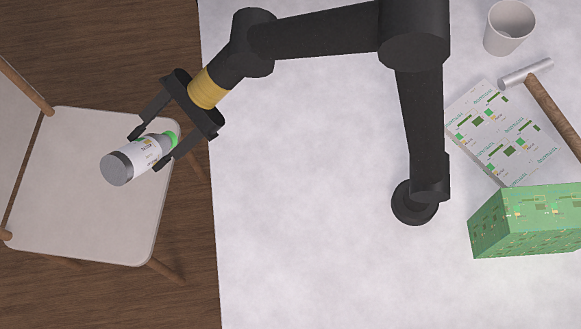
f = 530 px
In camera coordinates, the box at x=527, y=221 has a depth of 29.6 in.
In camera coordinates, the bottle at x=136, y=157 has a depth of 30.9 in.
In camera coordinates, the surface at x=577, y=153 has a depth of 38.0 in.
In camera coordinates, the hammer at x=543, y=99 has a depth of 39.5 in.
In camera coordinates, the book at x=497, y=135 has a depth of 38.7 in.
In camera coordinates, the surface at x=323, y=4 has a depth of 44.7 in.
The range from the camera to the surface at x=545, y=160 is 37.8 in.
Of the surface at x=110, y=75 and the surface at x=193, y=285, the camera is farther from the surface at x=110, y=75.
